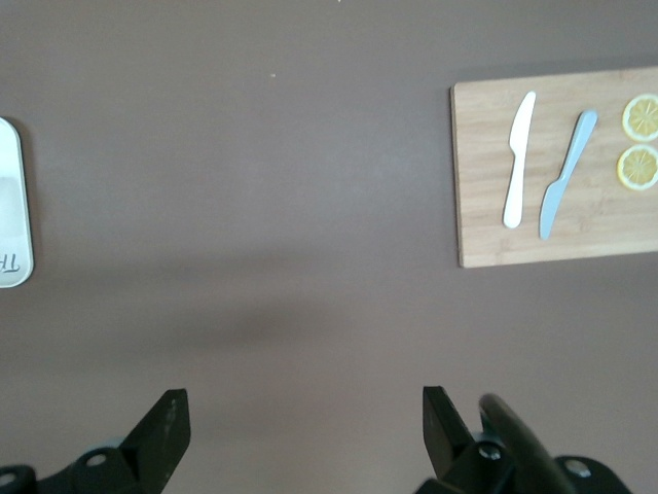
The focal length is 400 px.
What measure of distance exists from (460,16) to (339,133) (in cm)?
21.2

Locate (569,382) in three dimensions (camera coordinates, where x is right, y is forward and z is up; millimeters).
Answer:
(338, 561, -190)

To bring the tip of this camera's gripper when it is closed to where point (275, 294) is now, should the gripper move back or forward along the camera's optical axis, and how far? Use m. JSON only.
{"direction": "forward", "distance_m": 0.372}

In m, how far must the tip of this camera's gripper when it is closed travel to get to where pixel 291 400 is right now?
0.420

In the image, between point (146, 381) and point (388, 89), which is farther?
point (146, 381)

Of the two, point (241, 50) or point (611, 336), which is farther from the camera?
point (611, 336)

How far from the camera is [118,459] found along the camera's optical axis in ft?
0.343

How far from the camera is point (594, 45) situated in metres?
0.511

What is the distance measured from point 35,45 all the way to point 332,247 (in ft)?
1.475

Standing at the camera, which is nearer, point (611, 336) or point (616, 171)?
point (616, 171)

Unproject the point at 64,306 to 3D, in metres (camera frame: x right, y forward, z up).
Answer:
(-0.359, 0.530, -0.077)

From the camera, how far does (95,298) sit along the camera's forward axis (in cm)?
53.0

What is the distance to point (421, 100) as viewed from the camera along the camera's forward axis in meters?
0.513

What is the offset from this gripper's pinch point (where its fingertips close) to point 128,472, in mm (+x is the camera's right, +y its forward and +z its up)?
(-40, -65, 4)

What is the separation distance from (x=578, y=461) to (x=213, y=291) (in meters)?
0.489

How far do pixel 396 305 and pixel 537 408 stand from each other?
0.256m

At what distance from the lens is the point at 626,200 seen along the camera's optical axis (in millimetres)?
522

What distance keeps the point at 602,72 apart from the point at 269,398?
2.019ft

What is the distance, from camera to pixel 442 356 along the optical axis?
0.551 meters

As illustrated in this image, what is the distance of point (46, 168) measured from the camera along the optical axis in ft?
1.672

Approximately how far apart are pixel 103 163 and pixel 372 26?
388 millimetres

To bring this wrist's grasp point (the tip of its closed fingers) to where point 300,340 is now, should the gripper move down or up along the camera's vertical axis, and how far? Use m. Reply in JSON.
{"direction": "down", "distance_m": 0.065}

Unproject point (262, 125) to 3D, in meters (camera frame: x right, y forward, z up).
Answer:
(-0.089, 0.511, 0.159)

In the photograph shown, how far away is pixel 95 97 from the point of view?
502mm

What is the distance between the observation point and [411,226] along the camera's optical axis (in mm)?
530
